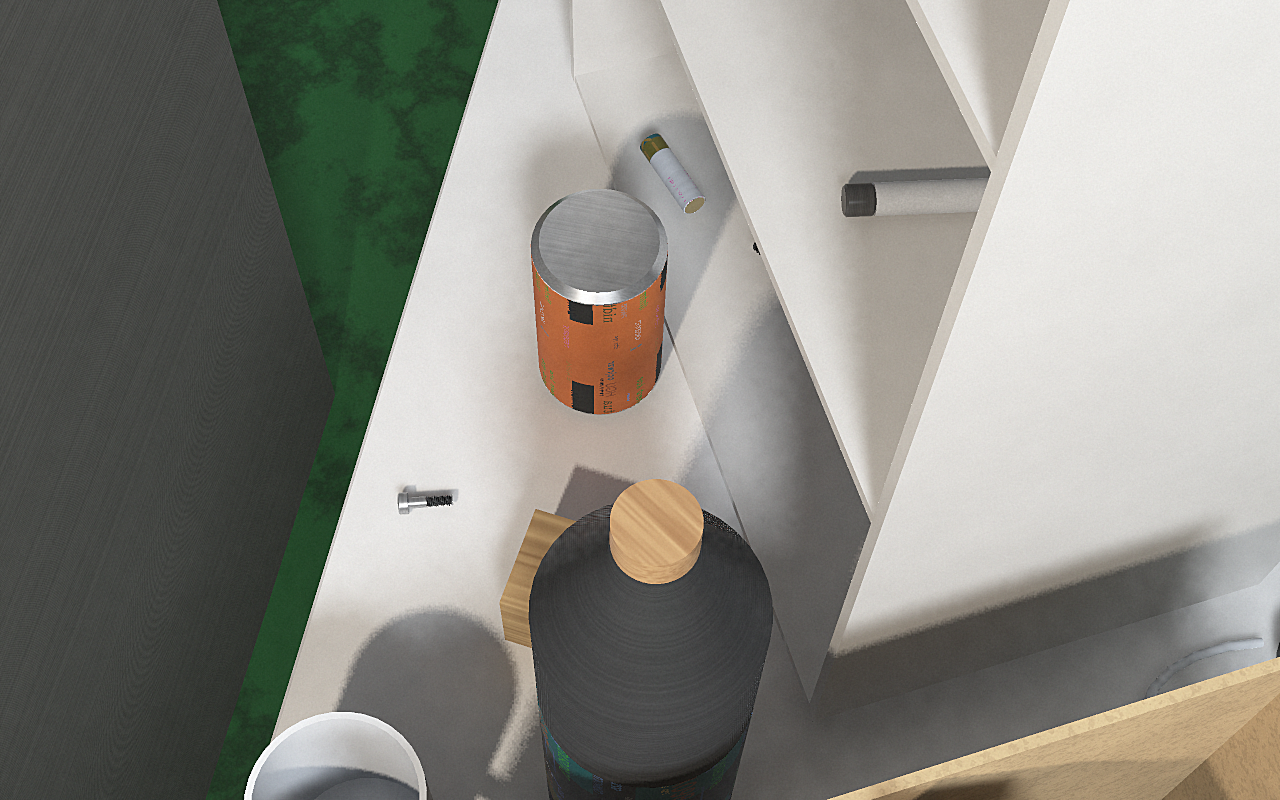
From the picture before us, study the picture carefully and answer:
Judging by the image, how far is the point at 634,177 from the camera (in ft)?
3.203

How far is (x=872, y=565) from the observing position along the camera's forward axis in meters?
0.660

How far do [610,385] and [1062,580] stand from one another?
0.252 metres

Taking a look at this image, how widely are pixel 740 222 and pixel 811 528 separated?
0.622ft

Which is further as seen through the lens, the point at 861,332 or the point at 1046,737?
the point at 861,332

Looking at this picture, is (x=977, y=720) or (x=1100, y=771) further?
(x=977, y=720)

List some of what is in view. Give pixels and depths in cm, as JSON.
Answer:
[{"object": "can", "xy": [599, 299], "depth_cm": 80.6}, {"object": "bolt", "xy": [421, 502], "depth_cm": 87.8}]

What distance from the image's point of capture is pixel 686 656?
1.897 ft

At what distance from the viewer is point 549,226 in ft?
2.697

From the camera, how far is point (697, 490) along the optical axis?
0.893m

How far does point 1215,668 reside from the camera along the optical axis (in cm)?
85.2

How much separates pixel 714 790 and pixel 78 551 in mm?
724

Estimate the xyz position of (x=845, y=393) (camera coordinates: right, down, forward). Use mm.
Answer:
(79, -2, 658)

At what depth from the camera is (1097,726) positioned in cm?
61.1

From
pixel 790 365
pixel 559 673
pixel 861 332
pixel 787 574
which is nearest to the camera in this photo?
pixel 559 673

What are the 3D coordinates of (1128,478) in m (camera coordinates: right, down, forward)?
(0.190, 0.030, 0.664)

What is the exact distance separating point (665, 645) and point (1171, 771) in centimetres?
28.9

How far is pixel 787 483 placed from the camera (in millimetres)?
888
